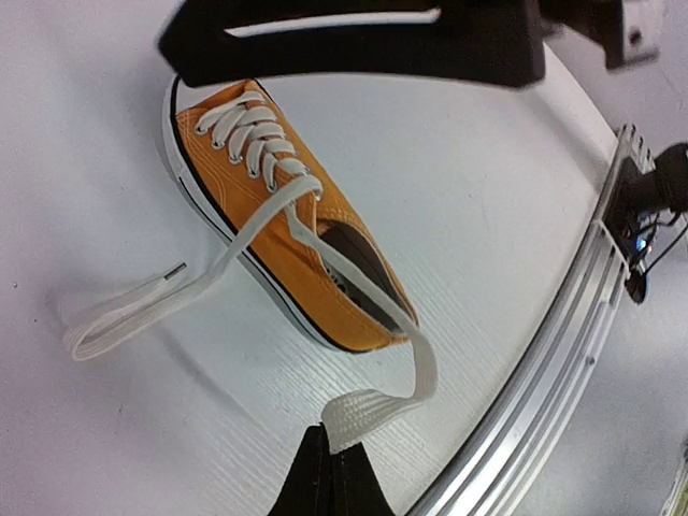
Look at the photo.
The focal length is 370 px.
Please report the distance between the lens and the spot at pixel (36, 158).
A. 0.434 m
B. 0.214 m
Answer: B.
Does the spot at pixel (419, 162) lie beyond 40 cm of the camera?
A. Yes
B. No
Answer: B.
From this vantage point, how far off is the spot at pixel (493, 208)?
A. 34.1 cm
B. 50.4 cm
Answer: A.
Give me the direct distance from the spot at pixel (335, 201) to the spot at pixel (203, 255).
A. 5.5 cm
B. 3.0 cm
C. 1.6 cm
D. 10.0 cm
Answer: D.
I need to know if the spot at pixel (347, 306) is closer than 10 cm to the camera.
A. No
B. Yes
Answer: A.
